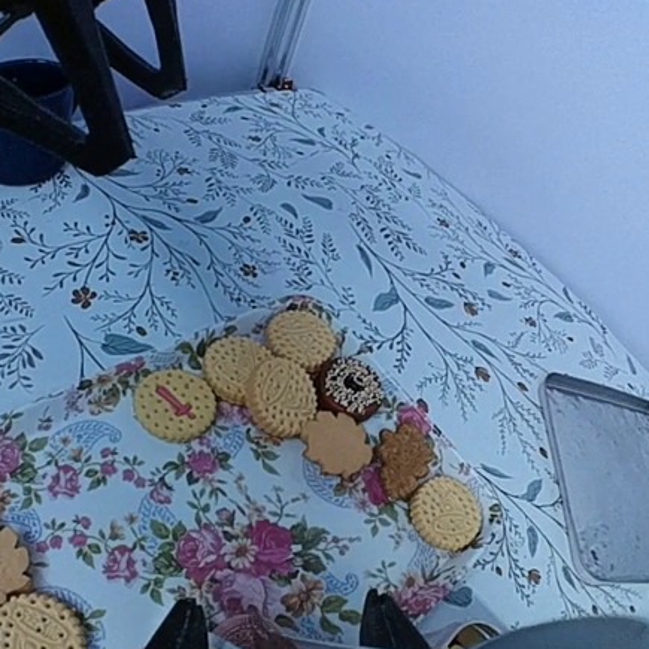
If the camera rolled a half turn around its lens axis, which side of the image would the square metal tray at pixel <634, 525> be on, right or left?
Left.

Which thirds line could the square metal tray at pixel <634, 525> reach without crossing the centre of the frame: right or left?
Right.

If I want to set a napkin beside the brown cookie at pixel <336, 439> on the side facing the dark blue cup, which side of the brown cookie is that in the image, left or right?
Left.

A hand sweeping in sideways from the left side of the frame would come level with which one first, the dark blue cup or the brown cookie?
The dark blue cup.

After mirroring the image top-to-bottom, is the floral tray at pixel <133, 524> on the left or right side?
Left.

